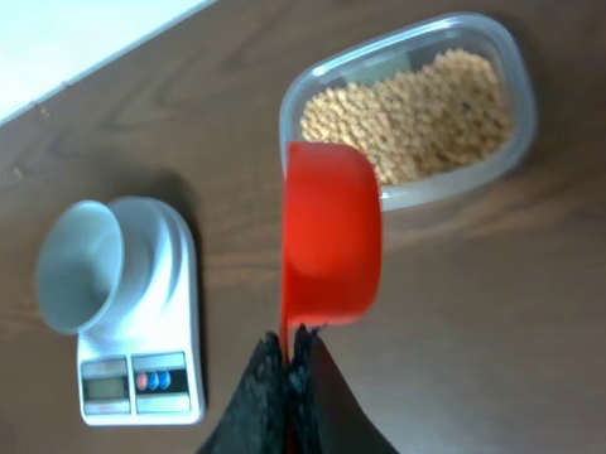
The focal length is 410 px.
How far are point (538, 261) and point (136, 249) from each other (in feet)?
1.022

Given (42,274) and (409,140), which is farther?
(42,274)

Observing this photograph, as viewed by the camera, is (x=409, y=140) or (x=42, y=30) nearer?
(x=409, y=140)

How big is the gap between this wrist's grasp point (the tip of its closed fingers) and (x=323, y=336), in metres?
0.244

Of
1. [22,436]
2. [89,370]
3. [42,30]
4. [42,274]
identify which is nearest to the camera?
[42,274]

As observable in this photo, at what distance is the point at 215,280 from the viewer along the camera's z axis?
1.273 ft

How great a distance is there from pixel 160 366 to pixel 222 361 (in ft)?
0.193

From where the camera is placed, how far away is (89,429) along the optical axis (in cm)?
41.5

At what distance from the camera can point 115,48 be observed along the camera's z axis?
0.531 meters

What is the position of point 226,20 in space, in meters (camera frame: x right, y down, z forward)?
(-0.088, -0.238, 0.464)

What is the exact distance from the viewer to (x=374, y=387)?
30.7cm

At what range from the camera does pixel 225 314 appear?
375 millimetres

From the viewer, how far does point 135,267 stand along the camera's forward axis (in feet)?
1.140

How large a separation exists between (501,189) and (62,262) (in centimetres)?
39.8

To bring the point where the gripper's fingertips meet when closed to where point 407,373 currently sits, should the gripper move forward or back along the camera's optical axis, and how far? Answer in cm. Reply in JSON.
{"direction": "forward", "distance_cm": 20.5}

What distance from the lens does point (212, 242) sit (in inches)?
15.74

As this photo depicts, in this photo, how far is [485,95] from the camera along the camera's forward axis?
0.276 metres

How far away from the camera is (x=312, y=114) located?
12.46 inches

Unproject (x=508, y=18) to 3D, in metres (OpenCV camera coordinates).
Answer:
(0.160, -0.164, 0.328)

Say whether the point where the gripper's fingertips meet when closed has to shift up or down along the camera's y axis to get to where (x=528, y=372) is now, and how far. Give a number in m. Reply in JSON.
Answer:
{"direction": "down", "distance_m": 0.059}

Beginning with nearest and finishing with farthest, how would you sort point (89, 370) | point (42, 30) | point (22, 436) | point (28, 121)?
point (89, 370), point (22, 436), point (42, 30), point (28, 121)

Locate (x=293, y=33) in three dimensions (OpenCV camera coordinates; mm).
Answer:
(-10, -198, 417)

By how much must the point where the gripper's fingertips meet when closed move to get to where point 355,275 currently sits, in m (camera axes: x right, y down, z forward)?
(0.018, -0.023, 0.001)

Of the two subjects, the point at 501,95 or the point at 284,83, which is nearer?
the point at 501,95

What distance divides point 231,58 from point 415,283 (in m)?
0.311

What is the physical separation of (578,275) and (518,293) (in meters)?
0.036

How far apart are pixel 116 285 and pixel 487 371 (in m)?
0.284
